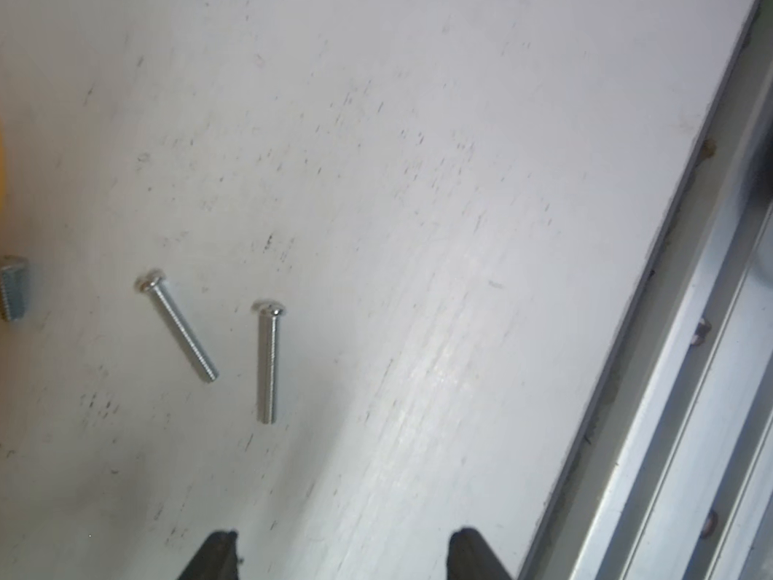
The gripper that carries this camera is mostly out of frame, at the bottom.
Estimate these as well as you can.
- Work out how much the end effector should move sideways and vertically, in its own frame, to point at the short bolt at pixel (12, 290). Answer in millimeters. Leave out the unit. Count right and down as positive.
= (-90, -25)
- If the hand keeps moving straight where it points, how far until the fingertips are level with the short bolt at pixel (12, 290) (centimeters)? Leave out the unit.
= 5.3
